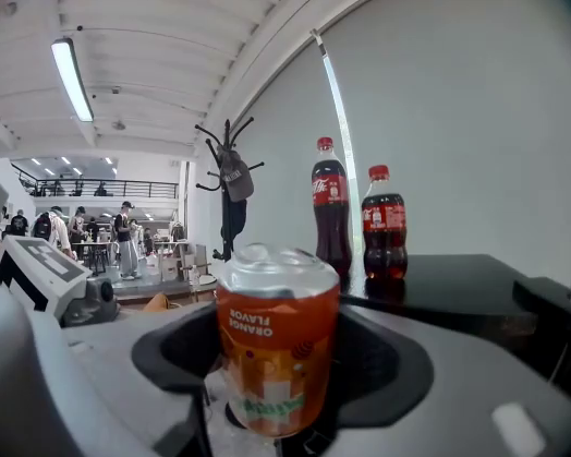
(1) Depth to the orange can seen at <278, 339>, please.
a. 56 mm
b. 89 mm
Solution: a
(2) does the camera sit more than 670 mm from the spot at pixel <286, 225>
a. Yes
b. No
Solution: a
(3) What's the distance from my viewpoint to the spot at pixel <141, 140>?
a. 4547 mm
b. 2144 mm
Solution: b
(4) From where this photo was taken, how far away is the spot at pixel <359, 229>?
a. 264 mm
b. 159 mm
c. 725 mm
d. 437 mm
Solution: c
